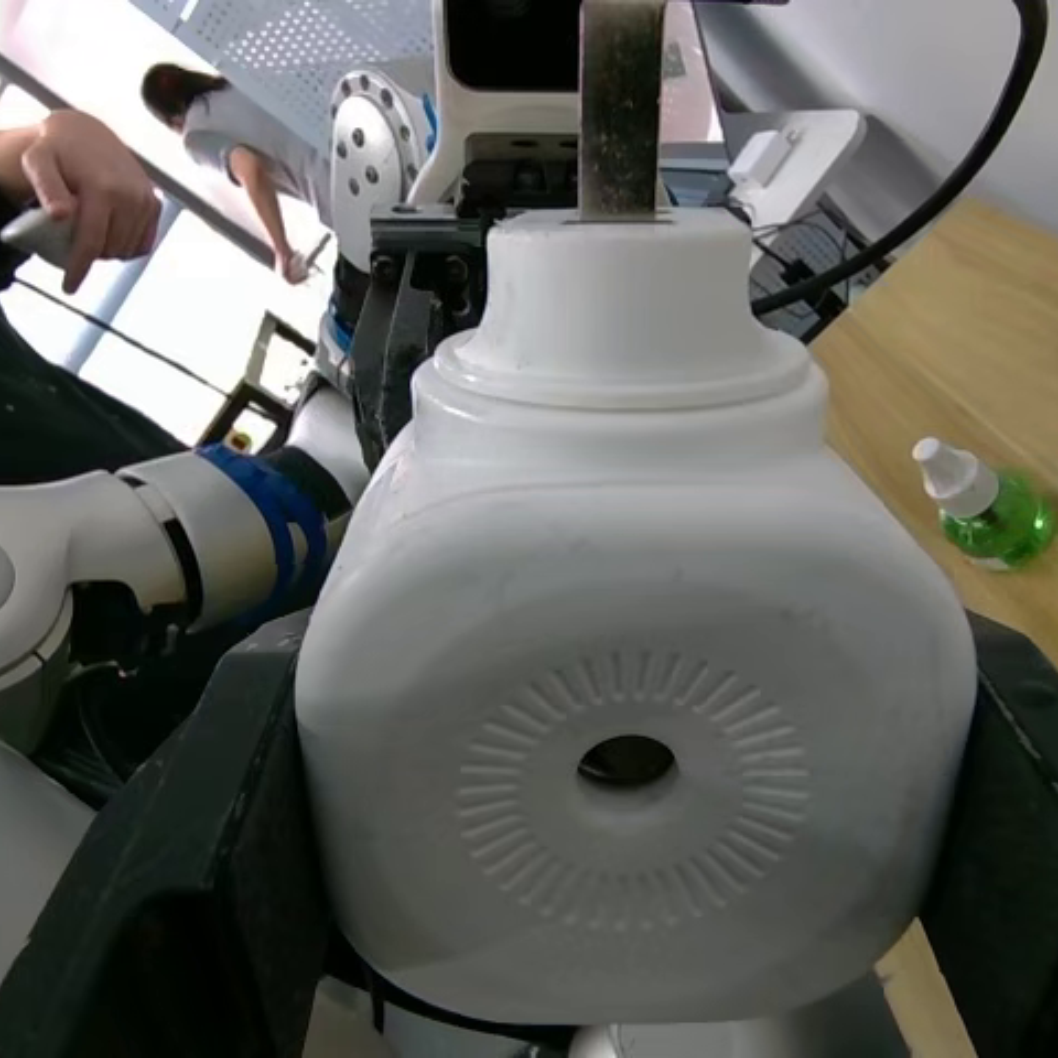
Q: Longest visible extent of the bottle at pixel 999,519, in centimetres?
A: 7.8
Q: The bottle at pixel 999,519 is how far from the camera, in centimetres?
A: 39.8
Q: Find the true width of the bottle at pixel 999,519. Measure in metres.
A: 0.038
